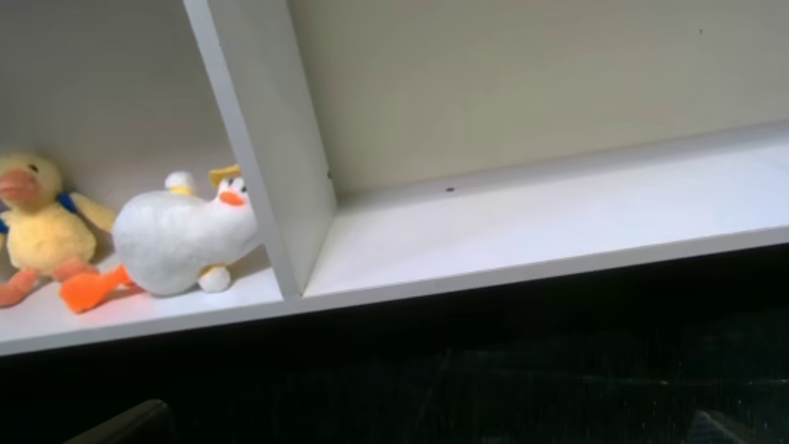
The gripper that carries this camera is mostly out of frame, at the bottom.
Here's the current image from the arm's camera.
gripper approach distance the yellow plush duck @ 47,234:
30.2 centimeters
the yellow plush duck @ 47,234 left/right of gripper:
left
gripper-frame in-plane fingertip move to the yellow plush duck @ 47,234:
31.6 centimeters to the left; 9.4 centimeters down
